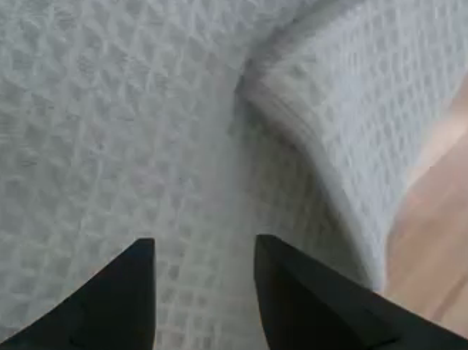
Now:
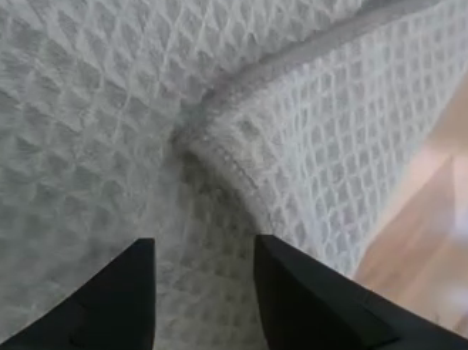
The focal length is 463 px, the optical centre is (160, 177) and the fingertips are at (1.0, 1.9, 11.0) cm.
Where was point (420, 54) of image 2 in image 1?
[447, 0]
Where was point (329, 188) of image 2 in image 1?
[374, 123]
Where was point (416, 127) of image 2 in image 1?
[444, 70]
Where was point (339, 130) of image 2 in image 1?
[380, 72]
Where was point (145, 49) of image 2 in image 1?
out of view
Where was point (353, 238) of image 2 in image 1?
[396, 170]
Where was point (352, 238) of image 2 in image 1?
[395, 171]
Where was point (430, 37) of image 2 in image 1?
out of view
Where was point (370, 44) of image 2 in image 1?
out of view
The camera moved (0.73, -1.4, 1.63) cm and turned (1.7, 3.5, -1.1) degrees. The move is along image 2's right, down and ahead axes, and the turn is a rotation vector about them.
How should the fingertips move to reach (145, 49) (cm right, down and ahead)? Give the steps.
In image 1: out of view, so can't triangulate
Depth ≈ 10.9 cm
Right of the camera = (x - centre x) × depth / focal length = (145 - 160) × 10.9 / 463 = -0.4 cm
Down from the camera = (y - centre y) × depth / focal length = (49 - 177) × 10.9 / 463 = -3.0 cm
From the fingertips = (right, down, depth) - fingertips = (-0.4, -3.0, 10.9) - (1.0, 1.9, 11.0) = (-1.4, -4.9, -0.1) cm
Between the fingers? no
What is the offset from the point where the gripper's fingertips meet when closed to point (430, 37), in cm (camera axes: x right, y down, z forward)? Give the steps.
In image 1: out of view, so can't triangulate
Depth ≈ 17.8 cm
Right of the camera = (x - centre x) × depth / focal length = (430 - 160) × 17.8 / 463 = 10.4 cm
Down from the camera = (y - centre y) × depth / focal length = (37 - 177) × 17.8 / 463 = -5.4 cm
From the fingertips = (right, down, depth) - fingertips = (10.4, -5.4, 17.8) - (1.0, 1.9, 11.0) = (9.4, -7.3, 6.8) cm
Between the fingers? no
